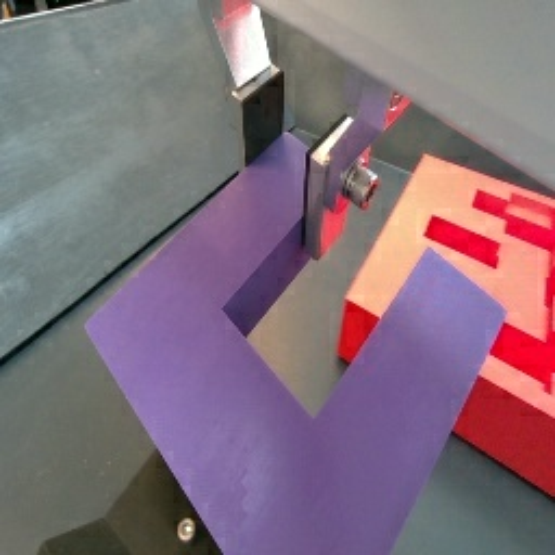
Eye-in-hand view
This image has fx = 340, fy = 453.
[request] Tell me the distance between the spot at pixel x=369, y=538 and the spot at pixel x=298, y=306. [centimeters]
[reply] roughly 24.1 cm
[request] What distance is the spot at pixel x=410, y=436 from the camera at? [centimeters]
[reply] roughly 9.7 cm
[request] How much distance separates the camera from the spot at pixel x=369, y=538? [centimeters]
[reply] roughly 8.6 cm
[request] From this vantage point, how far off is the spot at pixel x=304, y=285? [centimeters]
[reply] roughly 34.4 cm
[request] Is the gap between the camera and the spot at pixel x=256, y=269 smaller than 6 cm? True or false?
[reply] false
